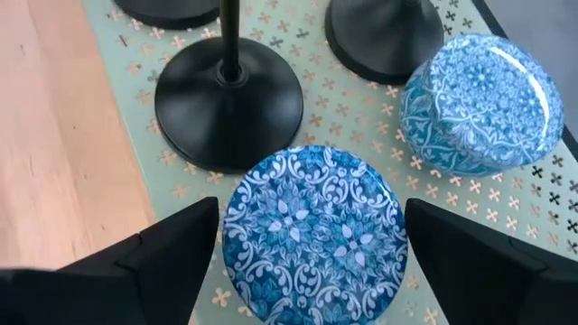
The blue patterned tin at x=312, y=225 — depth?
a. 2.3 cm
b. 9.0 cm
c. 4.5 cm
b
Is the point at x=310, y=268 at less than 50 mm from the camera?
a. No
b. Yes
a
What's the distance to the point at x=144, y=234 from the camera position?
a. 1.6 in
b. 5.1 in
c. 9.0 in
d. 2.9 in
d
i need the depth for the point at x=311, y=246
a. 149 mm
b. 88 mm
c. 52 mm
b
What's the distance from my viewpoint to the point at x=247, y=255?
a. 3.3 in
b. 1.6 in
a
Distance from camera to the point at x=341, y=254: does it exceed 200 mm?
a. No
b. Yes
a
